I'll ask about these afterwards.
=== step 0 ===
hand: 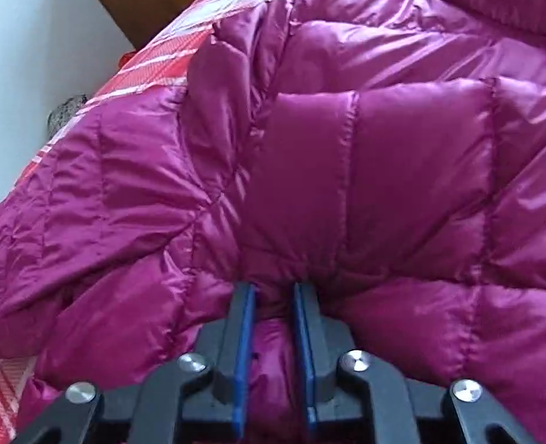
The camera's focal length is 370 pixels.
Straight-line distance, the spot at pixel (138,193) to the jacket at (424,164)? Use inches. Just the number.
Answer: 4.6
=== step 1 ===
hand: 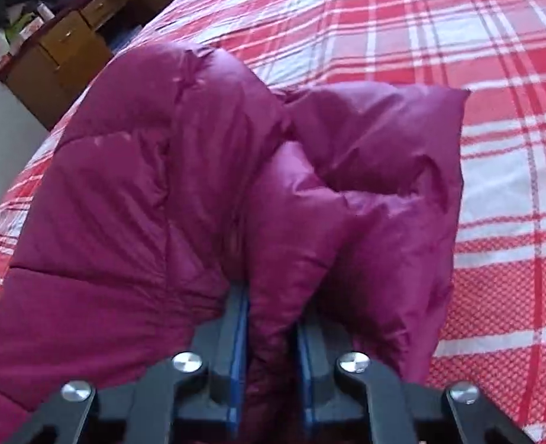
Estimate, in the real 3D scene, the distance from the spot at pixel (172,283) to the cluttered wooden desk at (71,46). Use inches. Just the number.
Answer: 72.2
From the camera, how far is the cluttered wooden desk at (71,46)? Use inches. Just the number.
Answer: 56.3
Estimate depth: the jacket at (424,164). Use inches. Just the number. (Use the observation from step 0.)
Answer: 4.1
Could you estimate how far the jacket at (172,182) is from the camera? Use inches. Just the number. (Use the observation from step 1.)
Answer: 5.0
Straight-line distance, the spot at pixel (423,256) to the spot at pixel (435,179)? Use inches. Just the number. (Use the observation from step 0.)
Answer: 0.9
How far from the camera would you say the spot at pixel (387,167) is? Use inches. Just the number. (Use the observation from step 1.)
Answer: 4.6
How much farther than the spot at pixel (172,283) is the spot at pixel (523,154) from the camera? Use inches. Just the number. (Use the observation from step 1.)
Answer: 1.6
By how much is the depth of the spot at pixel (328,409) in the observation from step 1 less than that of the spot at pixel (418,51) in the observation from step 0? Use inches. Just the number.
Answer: 2.5
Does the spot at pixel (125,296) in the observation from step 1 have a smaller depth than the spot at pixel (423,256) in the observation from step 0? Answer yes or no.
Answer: no
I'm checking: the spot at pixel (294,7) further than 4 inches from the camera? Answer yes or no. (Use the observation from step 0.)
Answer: yes
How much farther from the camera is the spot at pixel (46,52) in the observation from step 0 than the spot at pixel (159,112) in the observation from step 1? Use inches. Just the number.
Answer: 48.2
